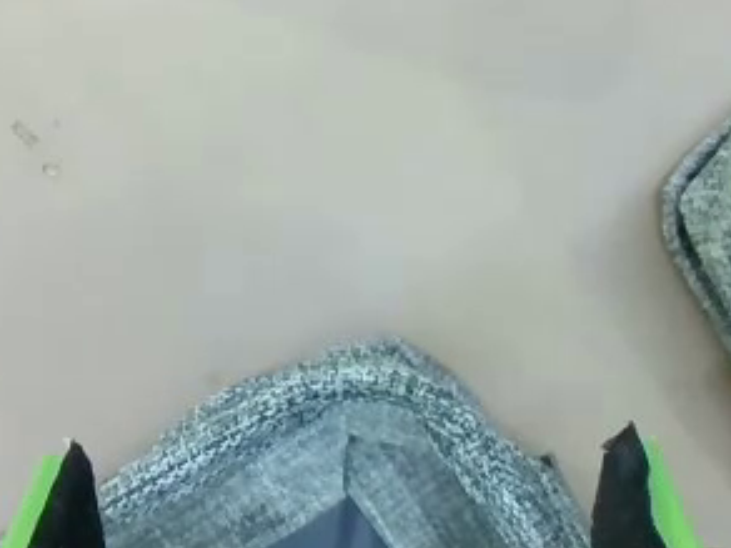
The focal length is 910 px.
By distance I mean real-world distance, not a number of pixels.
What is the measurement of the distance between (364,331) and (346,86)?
67 mm

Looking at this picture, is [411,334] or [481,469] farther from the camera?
[411,334]

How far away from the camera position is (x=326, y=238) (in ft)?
0.806

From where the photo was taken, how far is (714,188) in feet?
0.667

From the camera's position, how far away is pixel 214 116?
0.250 meters

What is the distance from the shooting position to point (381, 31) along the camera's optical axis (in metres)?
0.248

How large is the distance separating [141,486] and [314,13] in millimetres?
142

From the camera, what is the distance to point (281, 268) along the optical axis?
0.246 metres

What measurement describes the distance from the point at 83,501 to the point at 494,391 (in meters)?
0.131

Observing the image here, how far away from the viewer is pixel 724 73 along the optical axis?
0.239m

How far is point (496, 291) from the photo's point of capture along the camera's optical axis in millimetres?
241

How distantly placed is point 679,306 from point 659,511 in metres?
0.124

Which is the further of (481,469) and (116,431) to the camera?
(116,431)

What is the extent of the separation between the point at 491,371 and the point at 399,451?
0.111 ft

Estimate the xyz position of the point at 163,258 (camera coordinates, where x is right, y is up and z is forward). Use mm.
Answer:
(-56, 4, 249)

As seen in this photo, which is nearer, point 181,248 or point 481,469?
point 481,469

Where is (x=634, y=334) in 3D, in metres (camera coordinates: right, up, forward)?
(0.072, -0.016, 0.237)

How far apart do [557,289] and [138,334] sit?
4.54 inches

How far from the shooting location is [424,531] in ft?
0.747

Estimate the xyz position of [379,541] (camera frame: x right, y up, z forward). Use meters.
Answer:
(0.004, -0.070, 0.232)

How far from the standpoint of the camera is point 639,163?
0.787 feet
